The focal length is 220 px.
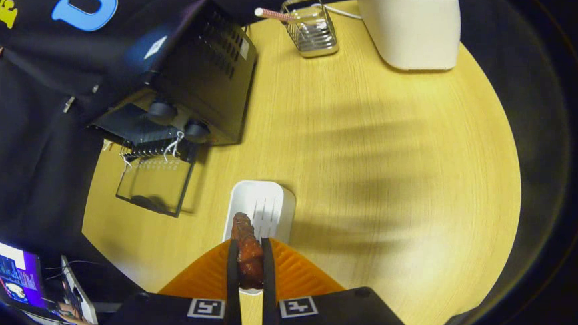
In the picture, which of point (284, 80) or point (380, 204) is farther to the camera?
point (284, 80)

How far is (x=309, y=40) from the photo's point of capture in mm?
313

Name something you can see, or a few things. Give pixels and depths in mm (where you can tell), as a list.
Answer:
- black toaster oven [191, 79]: 235 mm
- white toaster [405, 16]
- wire rack [151, 151]
- wire holder [310, 28]
- white ridged tray [260, 210]: 259 mm
- wooden desk [381, 160]: 251 mm

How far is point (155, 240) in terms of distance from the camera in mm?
361

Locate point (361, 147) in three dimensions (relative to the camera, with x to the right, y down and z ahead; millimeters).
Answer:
(93, -21, 268)

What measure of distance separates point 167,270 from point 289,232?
26.9 cm

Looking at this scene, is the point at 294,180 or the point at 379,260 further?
the point at 294,180

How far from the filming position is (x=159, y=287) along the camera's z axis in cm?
31.1

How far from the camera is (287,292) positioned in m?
0.080

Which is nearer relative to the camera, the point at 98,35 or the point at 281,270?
the point at 281,270

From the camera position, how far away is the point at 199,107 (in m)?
0.254

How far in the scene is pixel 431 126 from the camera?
23.2cm

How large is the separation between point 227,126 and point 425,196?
0.285 metres

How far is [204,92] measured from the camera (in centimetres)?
25.9

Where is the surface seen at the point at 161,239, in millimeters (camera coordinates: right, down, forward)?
(-243, 181, 353)

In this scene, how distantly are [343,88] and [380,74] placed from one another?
6.8cm

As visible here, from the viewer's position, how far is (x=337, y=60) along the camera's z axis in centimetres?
33.2

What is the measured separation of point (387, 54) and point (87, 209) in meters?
1.117
